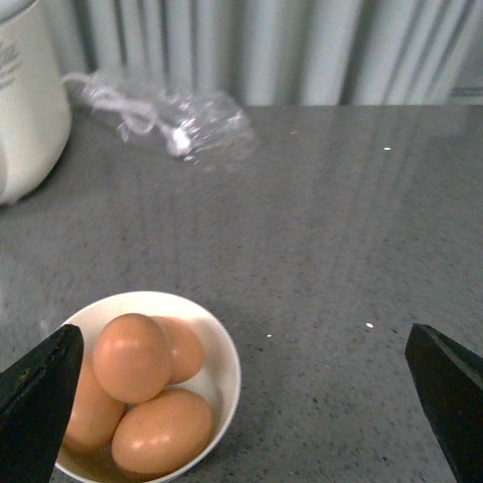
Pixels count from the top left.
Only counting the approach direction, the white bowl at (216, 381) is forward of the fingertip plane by 0.092 m.
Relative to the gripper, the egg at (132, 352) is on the left.
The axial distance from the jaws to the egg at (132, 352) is 0.068 m.
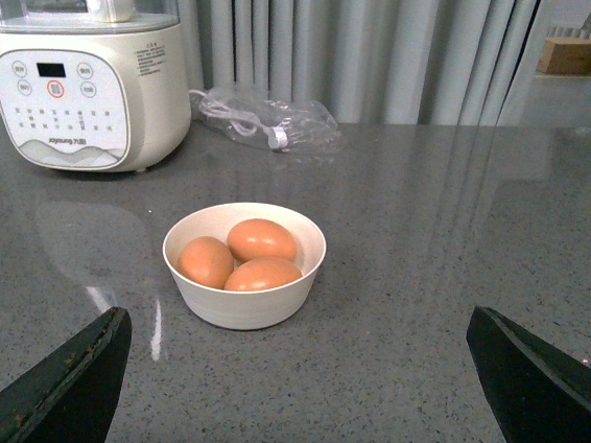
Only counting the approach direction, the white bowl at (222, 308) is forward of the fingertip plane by 0.131 m.
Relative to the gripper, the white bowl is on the left.
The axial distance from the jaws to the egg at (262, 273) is 0.147 m.
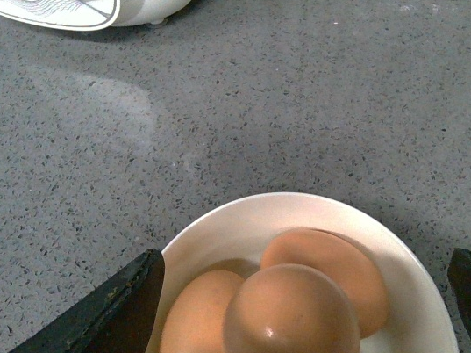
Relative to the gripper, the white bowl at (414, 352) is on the right.
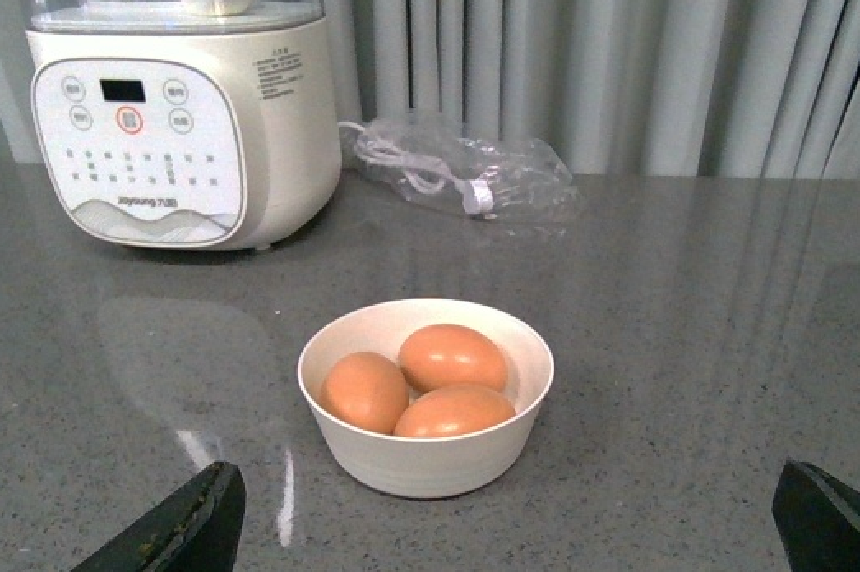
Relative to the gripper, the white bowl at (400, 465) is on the left.
